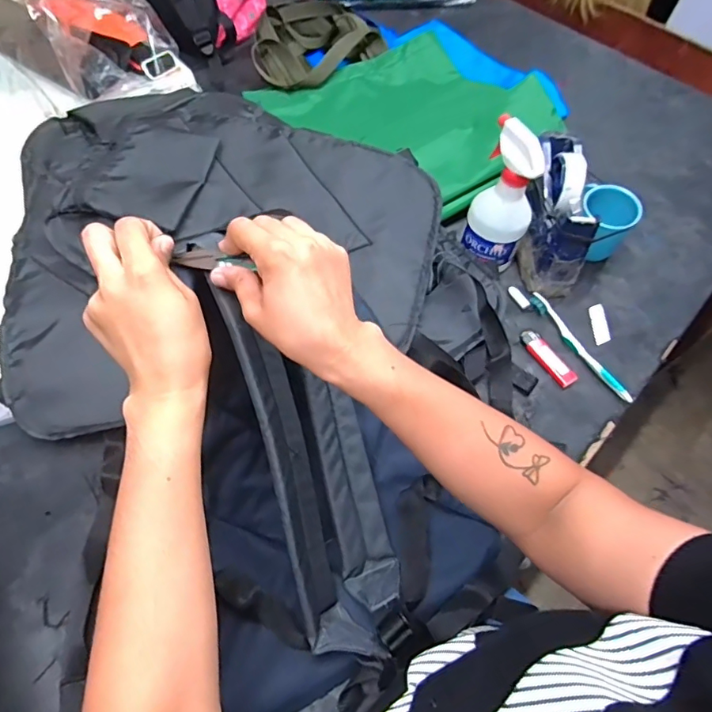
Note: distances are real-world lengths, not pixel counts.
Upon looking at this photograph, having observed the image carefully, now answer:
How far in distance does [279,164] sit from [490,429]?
1.478 ft

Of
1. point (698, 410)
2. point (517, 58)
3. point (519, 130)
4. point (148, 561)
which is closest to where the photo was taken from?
point (148, 561)

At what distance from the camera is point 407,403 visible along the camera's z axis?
329mm

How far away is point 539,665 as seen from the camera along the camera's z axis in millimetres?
254

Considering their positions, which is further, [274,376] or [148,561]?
[274,376]

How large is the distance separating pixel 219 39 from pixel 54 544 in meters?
0.836

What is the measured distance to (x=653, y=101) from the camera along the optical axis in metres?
0.945

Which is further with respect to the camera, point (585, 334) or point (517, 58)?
point (517, 58)

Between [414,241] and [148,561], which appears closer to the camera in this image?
[148,561]

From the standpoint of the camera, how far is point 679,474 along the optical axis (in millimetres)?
1414

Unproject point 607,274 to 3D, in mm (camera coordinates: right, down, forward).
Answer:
(355, -116, 686)

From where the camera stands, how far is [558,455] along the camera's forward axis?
0.358 metres

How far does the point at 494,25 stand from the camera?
106.0 cm

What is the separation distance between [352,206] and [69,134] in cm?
41.0

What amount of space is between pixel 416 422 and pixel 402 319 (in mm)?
241

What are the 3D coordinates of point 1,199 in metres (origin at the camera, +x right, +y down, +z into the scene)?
(-0.486, -0.214, 0.667)

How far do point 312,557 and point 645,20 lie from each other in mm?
1813

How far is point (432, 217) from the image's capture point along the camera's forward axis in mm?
626

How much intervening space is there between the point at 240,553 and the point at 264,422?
0.525ft

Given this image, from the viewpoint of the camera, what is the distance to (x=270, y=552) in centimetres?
46.0

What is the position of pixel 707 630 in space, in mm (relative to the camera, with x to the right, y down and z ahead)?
(161, 125, 222)

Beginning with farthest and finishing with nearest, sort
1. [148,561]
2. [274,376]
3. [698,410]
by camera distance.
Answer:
[698,410]
[274,376]
[148,561]

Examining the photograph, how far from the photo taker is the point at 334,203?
0.614m
